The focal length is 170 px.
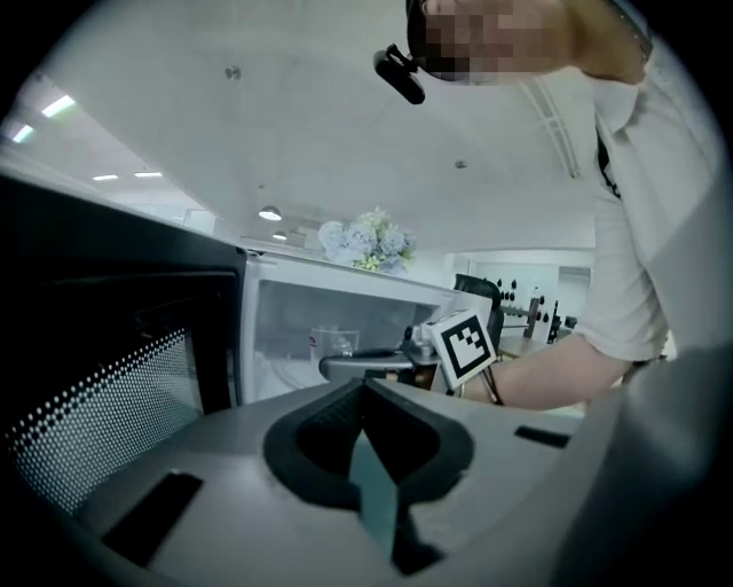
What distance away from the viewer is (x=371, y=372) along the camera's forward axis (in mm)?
170

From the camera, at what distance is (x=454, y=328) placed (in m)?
0.166

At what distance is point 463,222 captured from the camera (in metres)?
3.539

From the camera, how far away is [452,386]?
14.9cm

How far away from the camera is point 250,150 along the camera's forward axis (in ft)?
7.536

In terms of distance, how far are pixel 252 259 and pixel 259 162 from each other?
13.463 feet

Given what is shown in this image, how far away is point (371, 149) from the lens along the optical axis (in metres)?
2.663

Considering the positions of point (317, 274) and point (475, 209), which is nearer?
point (317, 274)

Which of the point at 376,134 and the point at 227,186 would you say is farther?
the point at 227,186

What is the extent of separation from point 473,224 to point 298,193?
14.296 ft

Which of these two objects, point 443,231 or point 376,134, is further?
point 443,231

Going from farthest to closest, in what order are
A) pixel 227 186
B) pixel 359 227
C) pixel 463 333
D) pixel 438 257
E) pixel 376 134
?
pixel 438 257, pixel 227 186, pixel 376 134, pixel 359 227, pixel 463 333

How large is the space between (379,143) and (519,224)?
9.656 feet

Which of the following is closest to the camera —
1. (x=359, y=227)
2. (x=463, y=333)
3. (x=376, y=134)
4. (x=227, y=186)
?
(x=463, y=333)

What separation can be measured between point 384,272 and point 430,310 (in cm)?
11.5

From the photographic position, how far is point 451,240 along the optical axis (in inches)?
152.70

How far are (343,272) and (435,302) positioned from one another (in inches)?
6.52

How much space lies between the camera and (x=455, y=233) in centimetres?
375.9

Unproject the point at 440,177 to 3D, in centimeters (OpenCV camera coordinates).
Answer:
(157.4, -240.3, 306.7)

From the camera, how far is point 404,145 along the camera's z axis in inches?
96.44

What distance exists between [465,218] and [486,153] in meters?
1.547

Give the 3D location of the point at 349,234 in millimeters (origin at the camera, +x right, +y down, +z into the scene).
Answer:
(-23, -82, 242)

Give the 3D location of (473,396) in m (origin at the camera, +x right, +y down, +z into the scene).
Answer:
(0.131, 0.127, 0.170)
